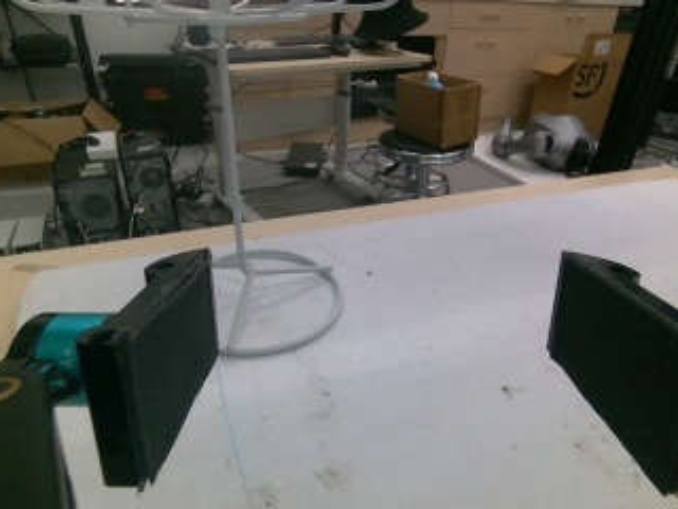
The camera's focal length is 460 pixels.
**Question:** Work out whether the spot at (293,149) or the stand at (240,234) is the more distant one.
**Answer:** spot at (293,149)

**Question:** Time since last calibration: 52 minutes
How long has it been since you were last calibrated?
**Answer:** 52 minutes

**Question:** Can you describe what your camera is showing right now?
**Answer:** I see a white-covered table with a wire stand on it between my two black gripper fingers, and a cluttered workspace with boxes, a stool, computer equipment and cables behind it.

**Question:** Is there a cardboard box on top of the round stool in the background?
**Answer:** Yes, there is.

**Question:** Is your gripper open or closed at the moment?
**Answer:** My gripper is open.

